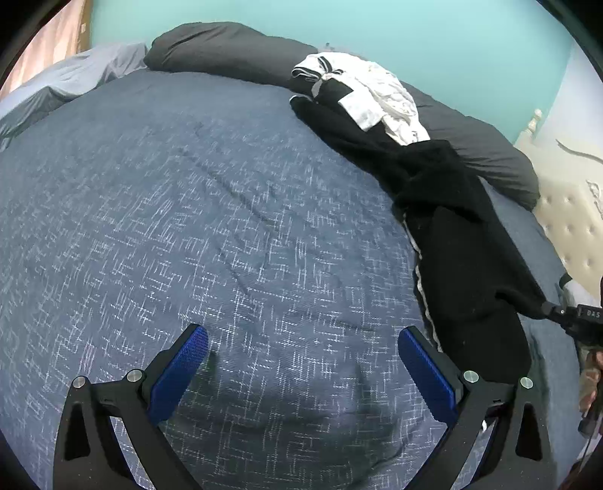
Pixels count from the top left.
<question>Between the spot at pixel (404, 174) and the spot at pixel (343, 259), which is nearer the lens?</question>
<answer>the spot at pixel (343, 259)</answer>
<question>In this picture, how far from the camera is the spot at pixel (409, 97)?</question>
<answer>about 541 millimetres</answer>
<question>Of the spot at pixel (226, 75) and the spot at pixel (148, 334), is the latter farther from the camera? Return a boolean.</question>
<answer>false</answer>
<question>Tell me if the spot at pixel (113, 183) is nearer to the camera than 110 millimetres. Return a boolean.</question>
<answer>false</answer>
